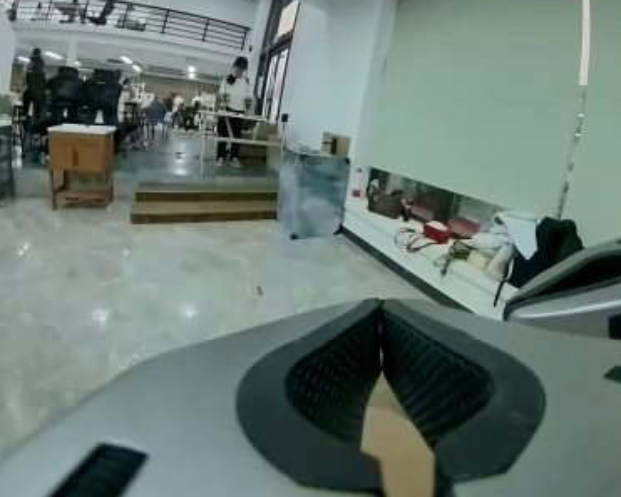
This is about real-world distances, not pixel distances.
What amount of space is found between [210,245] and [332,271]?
3.272ft

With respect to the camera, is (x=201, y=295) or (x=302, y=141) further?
(x=302, y=141)

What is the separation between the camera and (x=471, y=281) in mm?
1367

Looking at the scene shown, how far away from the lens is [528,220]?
1057 millimetres

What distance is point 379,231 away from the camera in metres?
2.09

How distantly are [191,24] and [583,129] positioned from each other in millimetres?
6092

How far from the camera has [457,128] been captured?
143.0 cm

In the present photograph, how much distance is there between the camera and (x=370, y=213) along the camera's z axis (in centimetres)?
217.3

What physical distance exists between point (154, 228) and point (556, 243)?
2821 millimetres

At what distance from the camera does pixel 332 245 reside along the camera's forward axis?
93.48 inches

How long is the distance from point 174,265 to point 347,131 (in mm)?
1884

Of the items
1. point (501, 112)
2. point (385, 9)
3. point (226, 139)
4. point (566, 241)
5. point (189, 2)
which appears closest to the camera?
point (566, 241)

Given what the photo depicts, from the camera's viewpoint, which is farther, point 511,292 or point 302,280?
point 302,280

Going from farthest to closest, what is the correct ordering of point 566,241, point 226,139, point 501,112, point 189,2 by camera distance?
point 189,2, point 226,139, point 501,112, point 566,241

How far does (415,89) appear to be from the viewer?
65.48 inches

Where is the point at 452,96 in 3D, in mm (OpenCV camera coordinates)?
(1007, -1077, 1390)

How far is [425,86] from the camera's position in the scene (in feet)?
5.15

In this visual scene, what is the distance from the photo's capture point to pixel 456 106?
1391 millimetres

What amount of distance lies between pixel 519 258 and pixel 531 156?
63.3cm

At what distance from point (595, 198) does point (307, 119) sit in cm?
306.4

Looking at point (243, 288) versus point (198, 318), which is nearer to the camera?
point (198, 318)

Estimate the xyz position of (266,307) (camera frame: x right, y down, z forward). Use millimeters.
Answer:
(-257, 345, 1559)

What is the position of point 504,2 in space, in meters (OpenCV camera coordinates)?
(1.219, -1.573, 0.800)
